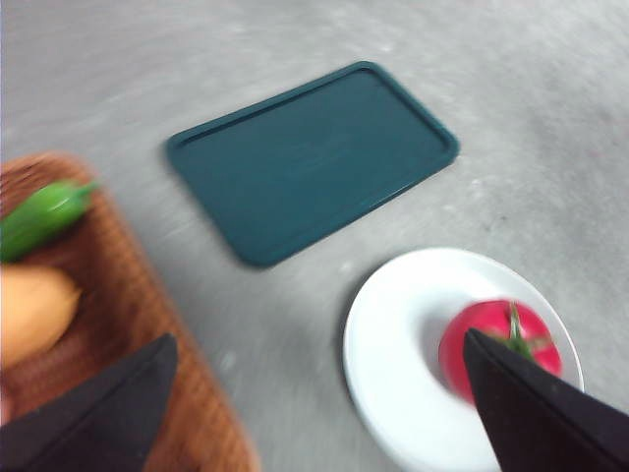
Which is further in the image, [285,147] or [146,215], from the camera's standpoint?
[285,147]

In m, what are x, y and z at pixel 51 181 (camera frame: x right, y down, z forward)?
(-0.198, -0.040, 0.329)

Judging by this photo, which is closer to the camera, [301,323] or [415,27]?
[301,323]

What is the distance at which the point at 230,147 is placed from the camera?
434 mm

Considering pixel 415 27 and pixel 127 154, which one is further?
pixel 415 27

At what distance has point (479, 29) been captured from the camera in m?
0.60

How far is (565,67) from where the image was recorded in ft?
1.91

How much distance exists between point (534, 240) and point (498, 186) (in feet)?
0.22

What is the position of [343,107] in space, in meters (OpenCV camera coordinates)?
(0.023, -0.140, 0.484)

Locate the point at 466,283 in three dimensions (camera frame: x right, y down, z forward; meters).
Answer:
(0.126, 0.041, 0.390)

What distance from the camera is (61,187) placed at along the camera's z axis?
0.984 feet

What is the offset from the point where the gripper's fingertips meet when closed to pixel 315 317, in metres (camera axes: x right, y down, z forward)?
(-0.006, 0.036, 0.237)

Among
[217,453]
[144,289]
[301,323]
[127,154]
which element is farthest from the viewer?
[127,154]

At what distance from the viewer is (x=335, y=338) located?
0.35 meters

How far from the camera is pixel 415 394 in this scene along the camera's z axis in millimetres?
337

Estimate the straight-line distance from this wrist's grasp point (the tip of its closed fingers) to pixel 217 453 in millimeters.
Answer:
173

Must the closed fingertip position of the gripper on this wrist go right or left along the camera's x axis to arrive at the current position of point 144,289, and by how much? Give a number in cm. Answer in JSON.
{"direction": "left", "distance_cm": 11.5}

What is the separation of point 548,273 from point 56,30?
0.57 meters

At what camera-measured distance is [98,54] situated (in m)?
0.48

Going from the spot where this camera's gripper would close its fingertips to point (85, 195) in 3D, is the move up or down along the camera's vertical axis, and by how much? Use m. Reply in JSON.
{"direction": "up", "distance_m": 0.058}

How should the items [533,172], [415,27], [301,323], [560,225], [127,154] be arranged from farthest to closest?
[415,27], [533,172], [560,225], [127,154], [301,323]

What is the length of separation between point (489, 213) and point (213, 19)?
388mm

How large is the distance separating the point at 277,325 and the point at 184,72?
30.1 centimetres

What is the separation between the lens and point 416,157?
458 millimetres

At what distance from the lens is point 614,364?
37.8 cm

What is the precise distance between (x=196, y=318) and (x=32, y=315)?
108 millimetres

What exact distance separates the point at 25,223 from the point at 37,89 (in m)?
0.21
